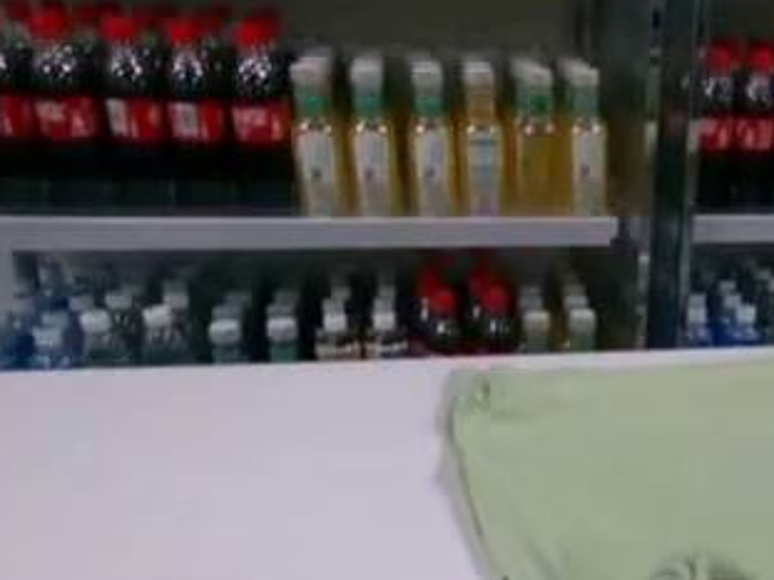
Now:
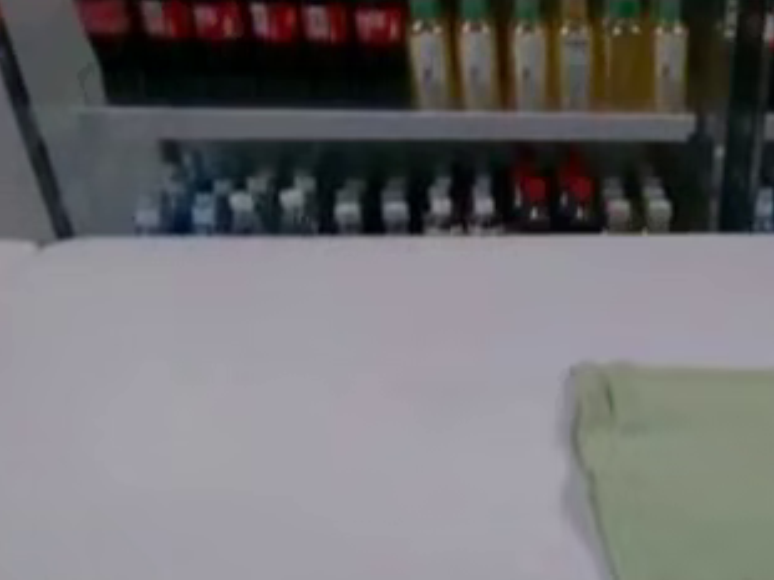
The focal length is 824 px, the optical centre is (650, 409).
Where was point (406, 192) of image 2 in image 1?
[297, 307]
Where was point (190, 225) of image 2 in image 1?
[30, 348]
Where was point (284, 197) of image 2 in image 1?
[150, 315]
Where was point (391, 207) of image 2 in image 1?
[277, 324]
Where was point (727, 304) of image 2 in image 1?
[658, 447]
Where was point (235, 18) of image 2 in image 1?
[87, 115]
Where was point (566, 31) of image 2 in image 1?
[472, 129]
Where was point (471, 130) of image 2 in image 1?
[369, 237]
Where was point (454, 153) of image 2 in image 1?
[353, 263]
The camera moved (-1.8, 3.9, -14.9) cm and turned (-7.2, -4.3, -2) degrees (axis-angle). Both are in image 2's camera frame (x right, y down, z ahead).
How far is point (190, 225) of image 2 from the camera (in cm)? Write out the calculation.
Same point in image 1: (30, 348)
Lens distortion: too large to triangulate
Depth ≈ 126.3 cm
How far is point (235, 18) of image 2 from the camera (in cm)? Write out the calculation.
Same point in image 1: (87, 115)
Lens distortion: small
With the camera's turn undone = (87, 115) rotated by (7.2, 4.3, 2) degrees = (158, -9)
Disparity in x = 158 − 235 = -77 px
Pixels from centre = 158 − 650 = -492 px
Depth = (focal length × move right − pixels from centre × move ahead) / disparity = (824 × (-1.8) − (-492) × (-14.9)) / (-77) = (-1483.2 − 7330.8) / (-77) = -8814 / (-77) = 114.5 cm
